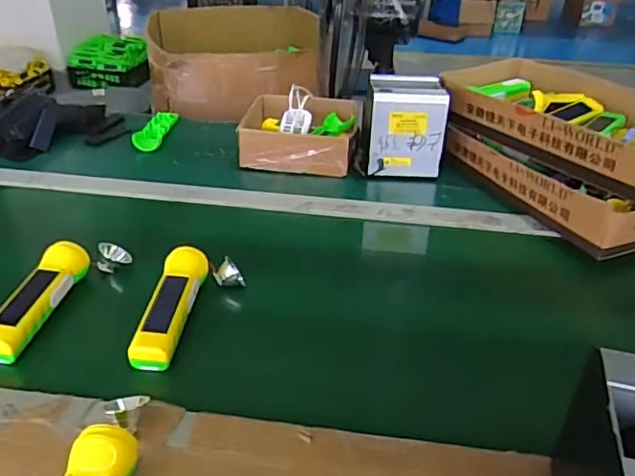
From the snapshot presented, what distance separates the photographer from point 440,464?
0.501 m

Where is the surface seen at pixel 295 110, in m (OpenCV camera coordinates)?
(-0.040, -0.229, 1.013)

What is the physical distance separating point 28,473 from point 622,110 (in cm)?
98.6

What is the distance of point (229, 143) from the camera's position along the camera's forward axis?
1.048 m

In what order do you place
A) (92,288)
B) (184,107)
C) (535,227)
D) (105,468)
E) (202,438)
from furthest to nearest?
(184,107)
(535,227)
(92,288)
(202,438)
(105,468)

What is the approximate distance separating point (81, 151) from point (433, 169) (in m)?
0.636

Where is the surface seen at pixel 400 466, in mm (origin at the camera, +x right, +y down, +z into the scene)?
(73, 202, 498)

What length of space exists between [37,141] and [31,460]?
679 mm

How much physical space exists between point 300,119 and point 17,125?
49.7 cm

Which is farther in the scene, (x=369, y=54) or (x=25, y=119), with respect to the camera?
(x=369, y=54)

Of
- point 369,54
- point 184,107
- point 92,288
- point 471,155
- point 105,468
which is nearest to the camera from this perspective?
point 105,468

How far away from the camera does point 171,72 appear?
4.816 feet

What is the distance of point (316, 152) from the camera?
936 millimetres

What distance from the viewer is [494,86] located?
1.019m

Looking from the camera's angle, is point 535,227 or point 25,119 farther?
point 25,119

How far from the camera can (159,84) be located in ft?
5.010

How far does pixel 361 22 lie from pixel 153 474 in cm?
109.3

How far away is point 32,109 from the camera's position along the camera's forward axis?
3.341 feet

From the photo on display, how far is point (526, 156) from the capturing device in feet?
3.113

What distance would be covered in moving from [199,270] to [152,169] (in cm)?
39.9

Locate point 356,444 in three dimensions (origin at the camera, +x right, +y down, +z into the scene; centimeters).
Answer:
(3.5, 18.8, 51.1)

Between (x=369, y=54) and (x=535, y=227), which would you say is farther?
(x=369, y=54)

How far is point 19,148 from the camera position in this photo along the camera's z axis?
39.05 inches
